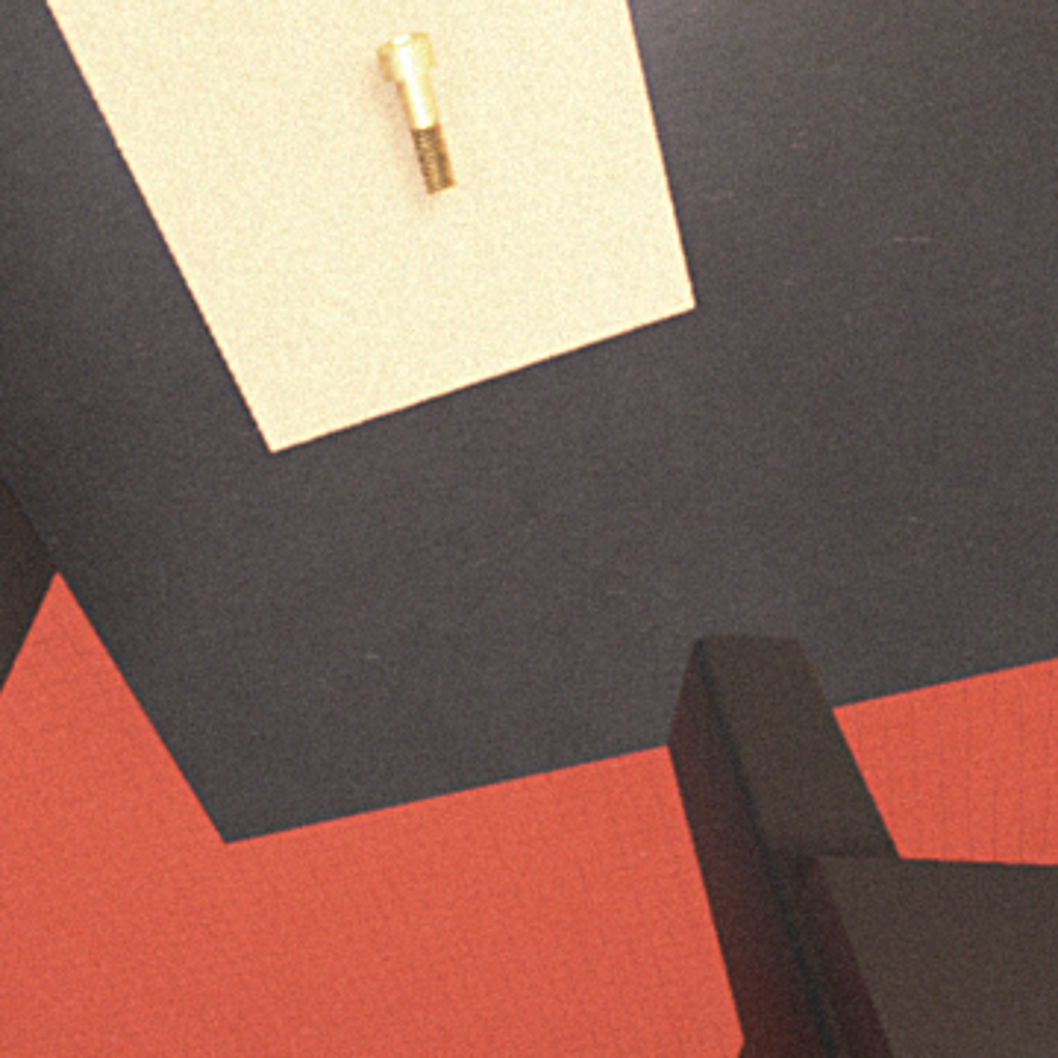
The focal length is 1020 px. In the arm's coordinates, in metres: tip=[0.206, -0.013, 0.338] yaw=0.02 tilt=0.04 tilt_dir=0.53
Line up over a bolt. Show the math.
Bolt: at (418, 107)
Spot straight below the gripper: (360, 116)
Offset right in the image: about 0.020 m
Offset up in the image: about 0.006 m
Image right, in the arm's axes = (cos(yaw), sin(yaw)) = (cos(0.02), sin(0.02)) = (1.000, 0.020)
Image up, in the arm's axes = (-sin(yaw), cos(yaw)) = (-0.020, 1.000)
Move = offset right * image right + offset up * image up = 0.020 * (1.000, 0.020) + 0.006 * (-0.020, 1.000) = (0.020, 0.006) m
Goal = tip + move = (0.206, -0.013) + (0.020, 0.006) = (0.226, -0.007) m
Length of the move = sqrt(0.020^2 + 0.006^2) = 0.021 m
Already lined up (within 0.02 m)? 0.021 >= 0.02, so no
